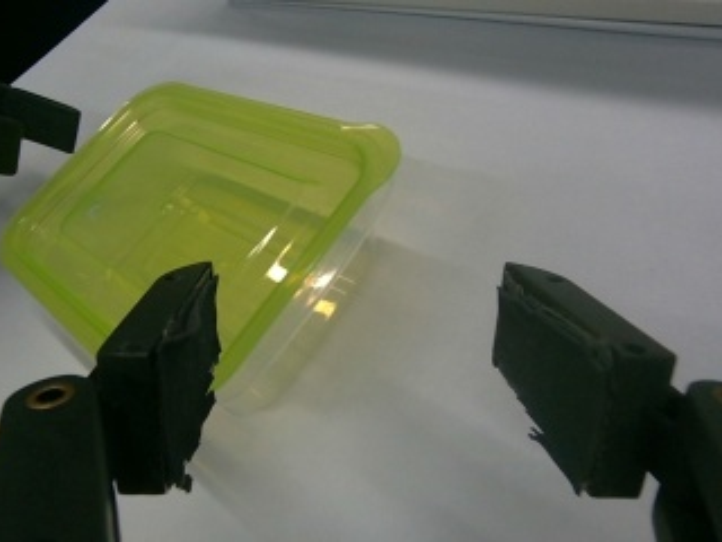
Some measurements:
Weighing the lime-green lid at (199, 213) against the spot at pixel (391, 308) for camera distance, the nearer is the spot at pixel (391, 308).
Weighing the spot at pixel (129, 421) against the spot at pixel (673, 89) for camera distance, the nearer is the spot at pixel (129, 421).
Weighing the spot at pixel (479, 39) against the spot at pixel (540, 193) for camera distance, the nearer is the spot at pixel (540, 193).
The spot at pixel (353, 412) sits 16.8 cm from the camera.
The actual distance between the spot at pixel (673, 89) and the lime-green lid at (199, 213) is close to 20.3 cm.
The scene depth at the spot at pixel (233, 457) is 17.1 cm.
The distance from the spot at pixel (540, 193) to the spot at pixel (391, 308) is 7.2 cm.
